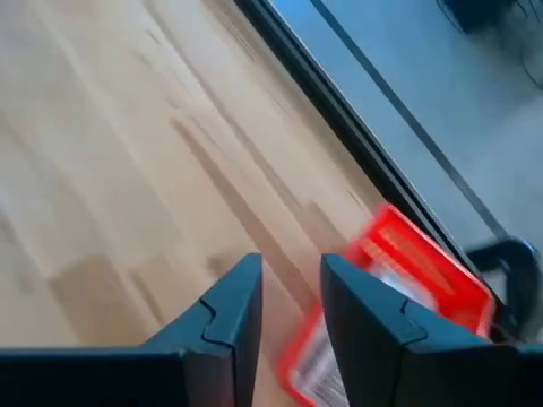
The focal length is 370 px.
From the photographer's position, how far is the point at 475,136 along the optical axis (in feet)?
6.372

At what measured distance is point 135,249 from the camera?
25.1cm

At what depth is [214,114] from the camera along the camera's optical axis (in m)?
0.319

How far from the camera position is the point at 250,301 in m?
0.075

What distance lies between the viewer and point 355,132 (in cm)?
35.0

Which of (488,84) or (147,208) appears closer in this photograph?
(147,208)

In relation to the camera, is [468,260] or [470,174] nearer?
[468,260]

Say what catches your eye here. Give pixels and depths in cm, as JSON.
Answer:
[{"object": "basket", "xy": [424, 271], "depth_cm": 29.3}]

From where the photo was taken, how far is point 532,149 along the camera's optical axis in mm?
2097

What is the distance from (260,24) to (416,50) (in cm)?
196.5

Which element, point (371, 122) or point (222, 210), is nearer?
point (222, 210)

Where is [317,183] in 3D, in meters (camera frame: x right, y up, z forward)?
(0.041, 0.018, 0.332)

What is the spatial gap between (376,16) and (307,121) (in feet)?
6.512

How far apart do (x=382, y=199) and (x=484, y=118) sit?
6.721 ft

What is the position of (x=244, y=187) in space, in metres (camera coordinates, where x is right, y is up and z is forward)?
(-0.022, 0.013, 0.302)

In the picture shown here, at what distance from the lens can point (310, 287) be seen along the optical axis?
290 millimetres

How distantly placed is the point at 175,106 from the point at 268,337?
0.656 feet

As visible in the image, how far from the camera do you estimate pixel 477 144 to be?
1.925m
